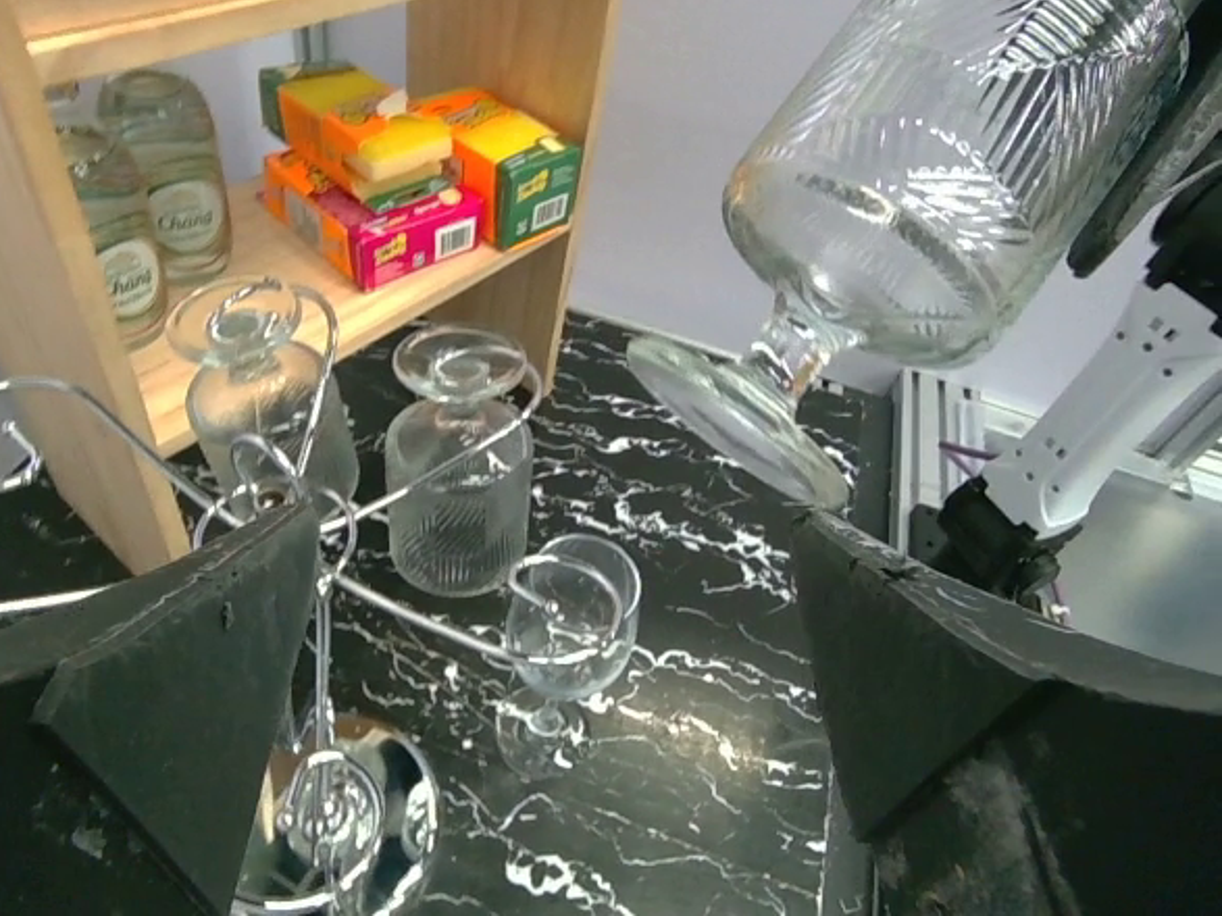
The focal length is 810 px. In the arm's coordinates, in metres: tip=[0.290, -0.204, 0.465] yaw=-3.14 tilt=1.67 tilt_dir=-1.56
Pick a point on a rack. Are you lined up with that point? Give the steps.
Rack: at (11, 5)
Spot straight below the gripper: below the picture
Error right in the picture: about -0.197 m
Error up in the picture: about 0.214 m
Picture right, in the arm's axes = (cos(yaw), sin(yaw)) = (cos(-3.14), sin(-3.14)) = (-1.000, -0.002)
Picture up, in the arm's axes = (-sin(yaw), cos(yaw)) = (0.002, -1.000)
Move = error right * picture right + error up * picture up = -0.197 * (-1.000, -0.002) + 0.214 * (0.002, -1.000) = (0.197, -0.214) m
Goal = tip + move = (0.290, -0.204) + (0.197, -0.214) = (0.487, -0.418) m
Length of the move = sqrt(0.197^2 + (-0.214)^2) = 0.291 m
Lined up (within 0.02 m)? 0.291 >= 0.02, so no
